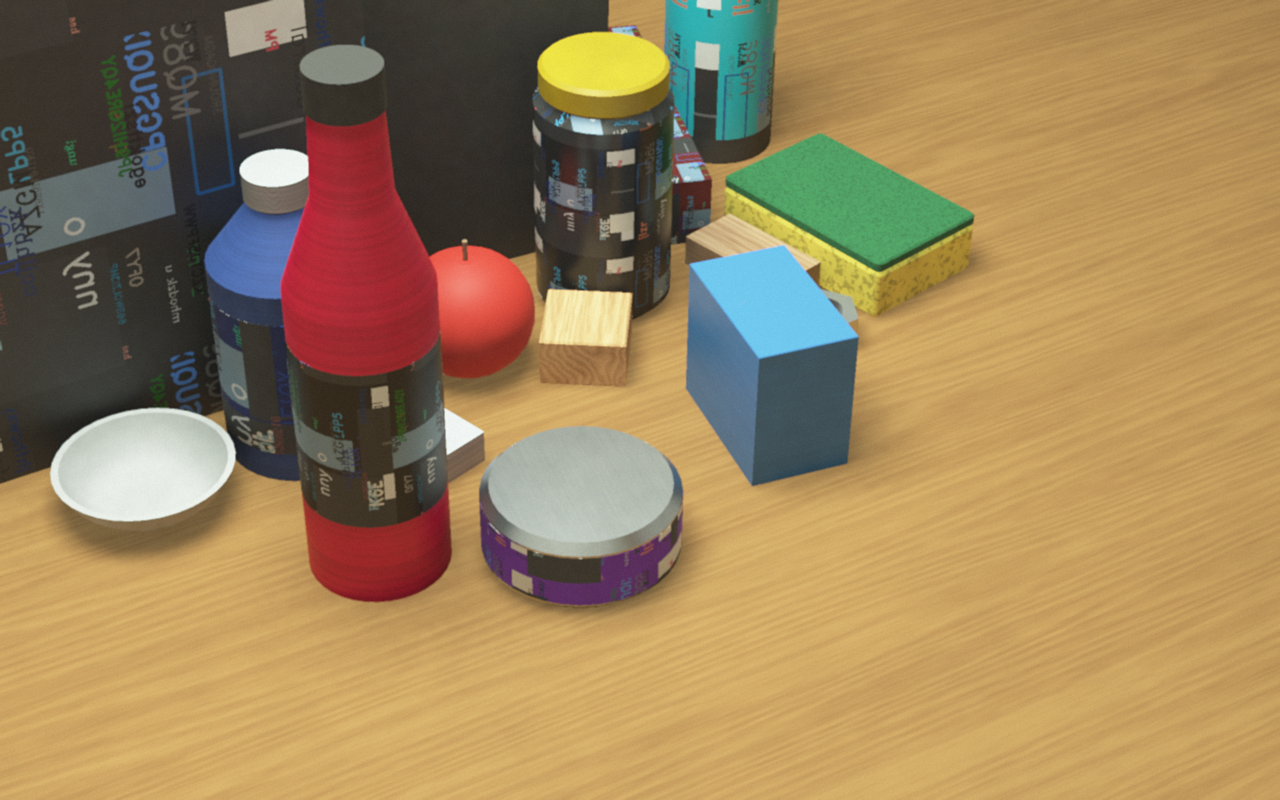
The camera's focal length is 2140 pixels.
<question>Seen from the camera, which is farther off, the point at column 1244, row 709 or the point at column 468, row 415?
A) the point at column 1244, row 709 B) the point at column 468, row 415</question>
<answer>B) the point at column 468, row 415</answer>
<question>Compute the depth of the block @ column 770, row 364 in camera coordinates.
A) 1.353 m B) 3.025 m C) 0.905 m D) 2.023 m</question>
<answer>C) 0.905 m</answer>
<question>The jar @ column 604, row 168 is how far from the camera?
A) 1.761 m B) 0.306 m C) 0.548 m D) 0.982 m</question>
<answer>D) 0.982 m</answer>
